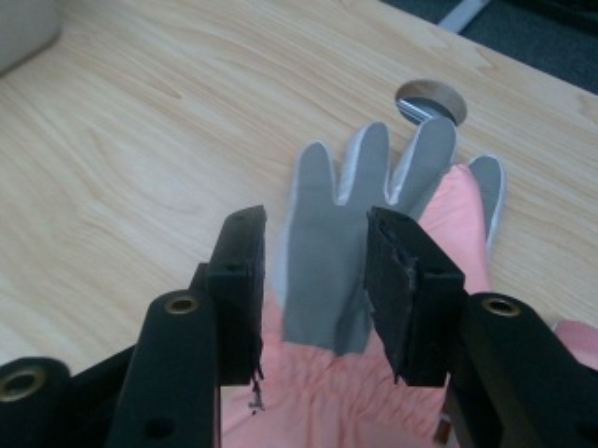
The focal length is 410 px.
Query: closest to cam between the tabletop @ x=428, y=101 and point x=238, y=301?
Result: Point x=238, y=301
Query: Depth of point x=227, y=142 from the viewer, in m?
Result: About 0.257 m
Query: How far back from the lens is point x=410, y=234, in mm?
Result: About 91 mm
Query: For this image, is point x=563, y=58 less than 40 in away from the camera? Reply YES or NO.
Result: NO
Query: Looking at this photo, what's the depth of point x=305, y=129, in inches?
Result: About 10.5 in
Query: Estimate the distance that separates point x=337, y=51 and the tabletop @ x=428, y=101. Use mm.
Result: About 80 mm
